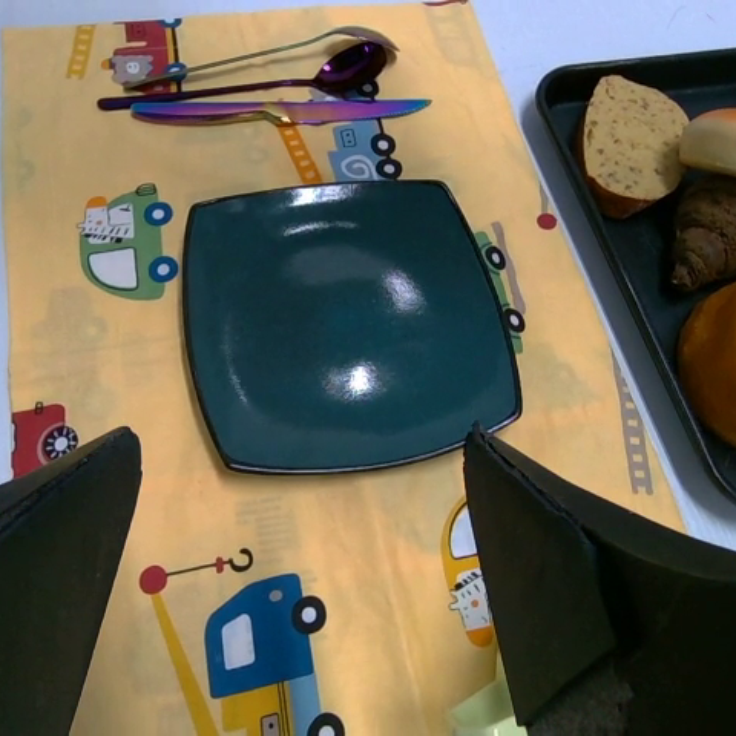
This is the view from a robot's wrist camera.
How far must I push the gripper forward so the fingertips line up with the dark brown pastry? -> 0.233 meters
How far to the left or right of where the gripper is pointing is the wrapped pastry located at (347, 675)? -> No wrapped pastry visible
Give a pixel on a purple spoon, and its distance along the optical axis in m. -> (351, 66), 0.437 meters
